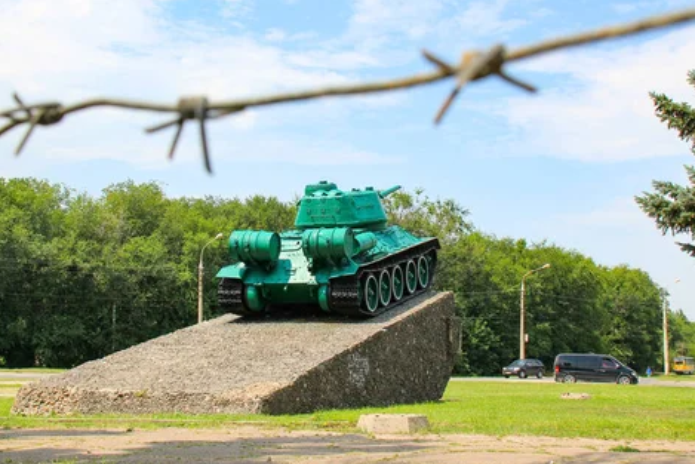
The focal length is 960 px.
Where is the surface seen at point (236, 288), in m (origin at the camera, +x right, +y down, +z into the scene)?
(-2.50, 1.27, 21.66)

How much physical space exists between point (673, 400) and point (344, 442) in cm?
1363

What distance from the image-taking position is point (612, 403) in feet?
67.4

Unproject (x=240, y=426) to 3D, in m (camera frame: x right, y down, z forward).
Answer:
(-1.48, 2.70, 13.42)

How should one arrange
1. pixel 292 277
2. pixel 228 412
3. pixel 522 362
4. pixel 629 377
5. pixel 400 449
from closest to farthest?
pixel 400 449 → pixel 228 412 → pixel 292 277 → pixel 629 377 → pixel 522 362

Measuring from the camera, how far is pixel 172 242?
62025mm

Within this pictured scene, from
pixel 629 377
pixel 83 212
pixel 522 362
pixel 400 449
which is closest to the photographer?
pixel 400 449

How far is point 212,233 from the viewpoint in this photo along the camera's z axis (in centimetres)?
6557

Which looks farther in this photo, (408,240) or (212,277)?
(212,277)

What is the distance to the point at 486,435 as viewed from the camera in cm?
1176

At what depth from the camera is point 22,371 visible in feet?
130

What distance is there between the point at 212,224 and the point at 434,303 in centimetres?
4700

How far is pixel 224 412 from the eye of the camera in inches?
611

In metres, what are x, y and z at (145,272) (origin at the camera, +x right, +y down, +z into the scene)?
(-11.51, 2.29, 54.83)

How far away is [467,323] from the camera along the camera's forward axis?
65229mm

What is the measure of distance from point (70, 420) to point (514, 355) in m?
56.2

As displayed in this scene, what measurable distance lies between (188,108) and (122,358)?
16.8 m

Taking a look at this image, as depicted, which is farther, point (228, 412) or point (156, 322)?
point (156, 322)

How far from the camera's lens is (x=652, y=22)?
222cm

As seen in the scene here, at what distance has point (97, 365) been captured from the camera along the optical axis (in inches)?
722

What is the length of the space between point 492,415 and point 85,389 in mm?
6968

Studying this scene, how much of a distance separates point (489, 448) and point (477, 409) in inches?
278

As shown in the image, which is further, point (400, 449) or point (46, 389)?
point (46, 389)
